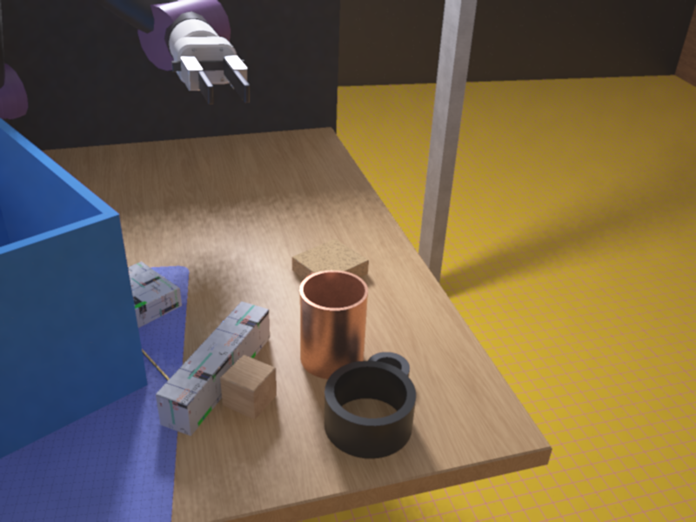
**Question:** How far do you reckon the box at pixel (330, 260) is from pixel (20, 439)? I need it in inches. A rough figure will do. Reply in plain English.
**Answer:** Approximately 17 inches.

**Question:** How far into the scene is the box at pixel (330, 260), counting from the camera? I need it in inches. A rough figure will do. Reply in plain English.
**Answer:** About 38 inches.

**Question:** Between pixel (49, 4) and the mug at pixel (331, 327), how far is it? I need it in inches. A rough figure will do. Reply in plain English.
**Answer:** Estimated: 32 inches.

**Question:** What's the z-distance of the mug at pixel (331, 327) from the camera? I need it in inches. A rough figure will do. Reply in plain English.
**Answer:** 30 inches, roughly.

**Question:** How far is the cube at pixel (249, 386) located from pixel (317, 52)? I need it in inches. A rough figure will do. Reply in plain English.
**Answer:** Roughly 32 inches.

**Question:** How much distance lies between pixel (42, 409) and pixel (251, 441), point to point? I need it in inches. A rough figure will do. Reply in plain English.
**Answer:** About 8 inches apart.

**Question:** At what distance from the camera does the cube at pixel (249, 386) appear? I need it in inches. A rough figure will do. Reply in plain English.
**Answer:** Roughly 28 inches from the viewpoint.

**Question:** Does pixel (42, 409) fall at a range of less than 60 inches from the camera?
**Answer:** Yes.

